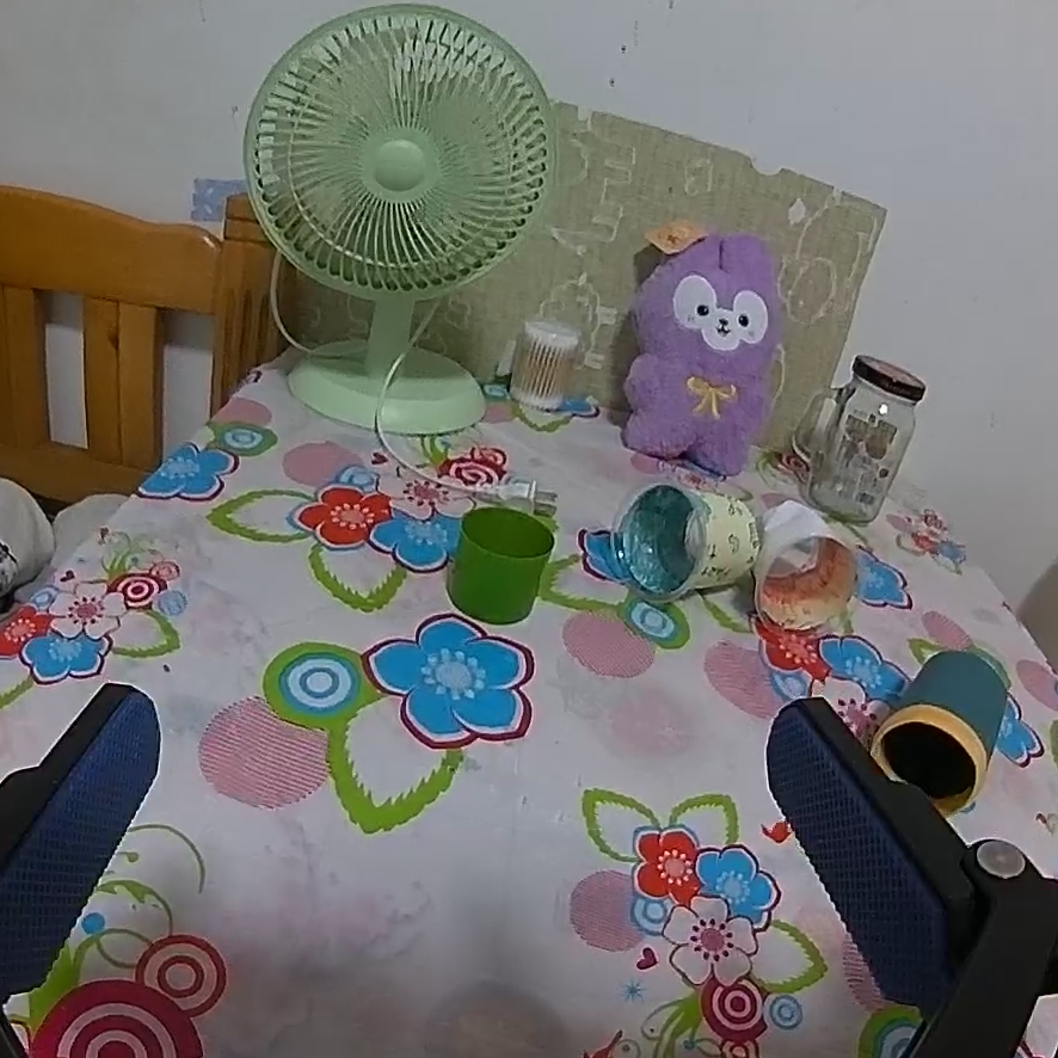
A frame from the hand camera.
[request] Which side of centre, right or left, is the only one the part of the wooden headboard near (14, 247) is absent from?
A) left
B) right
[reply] B) right
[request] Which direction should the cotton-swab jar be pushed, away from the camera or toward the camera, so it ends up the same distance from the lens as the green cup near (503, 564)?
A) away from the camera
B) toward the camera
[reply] B) toward the camera
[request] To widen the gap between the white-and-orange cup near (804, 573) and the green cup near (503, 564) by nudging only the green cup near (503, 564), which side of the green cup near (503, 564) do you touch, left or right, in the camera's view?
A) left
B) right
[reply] B) right
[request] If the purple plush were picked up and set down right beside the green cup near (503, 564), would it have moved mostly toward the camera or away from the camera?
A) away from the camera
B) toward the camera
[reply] B) toward the camera
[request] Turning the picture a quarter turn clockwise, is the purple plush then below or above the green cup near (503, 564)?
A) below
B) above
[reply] A) below
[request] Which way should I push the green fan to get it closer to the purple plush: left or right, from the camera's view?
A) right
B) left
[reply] A) right
